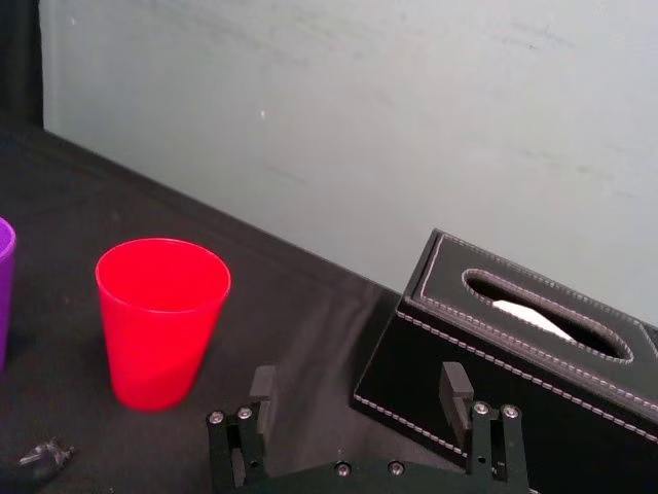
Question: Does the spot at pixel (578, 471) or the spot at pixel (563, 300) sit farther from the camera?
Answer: The spot at pixel (563, 300)

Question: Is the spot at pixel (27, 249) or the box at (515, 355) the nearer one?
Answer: The box at (515, 355)

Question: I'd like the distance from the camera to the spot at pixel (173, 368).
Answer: 206mm

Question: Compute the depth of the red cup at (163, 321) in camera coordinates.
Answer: 182mm

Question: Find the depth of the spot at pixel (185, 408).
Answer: 236mm

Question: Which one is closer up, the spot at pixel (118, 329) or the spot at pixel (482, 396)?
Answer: The spot at pixel (118, 329)

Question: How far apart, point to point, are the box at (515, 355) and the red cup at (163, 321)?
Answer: 180mm

